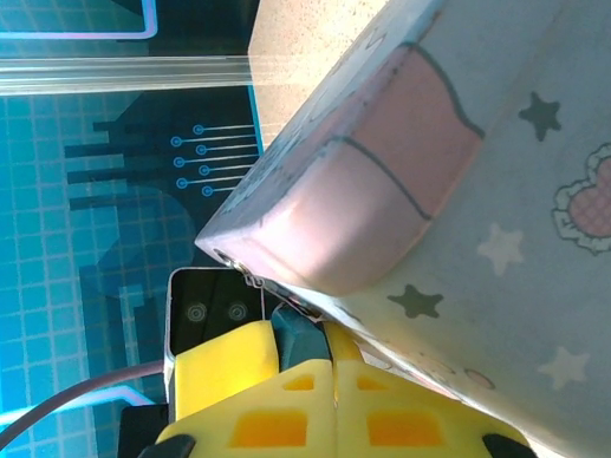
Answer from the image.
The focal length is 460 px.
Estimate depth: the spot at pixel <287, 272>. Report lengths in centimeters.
6.2
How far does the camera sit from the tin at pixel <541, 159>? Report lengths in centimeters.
5.6
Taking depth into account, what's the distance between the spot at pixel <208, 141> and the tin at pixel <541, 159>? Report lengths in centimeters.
78.8
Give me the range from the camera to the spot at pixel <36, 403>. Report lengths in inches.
26.7
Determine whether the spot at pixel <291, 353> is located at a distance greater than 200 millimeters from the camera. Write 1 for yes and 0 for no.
0
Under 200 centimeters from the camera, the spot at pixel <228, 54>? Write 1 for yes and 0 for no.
1
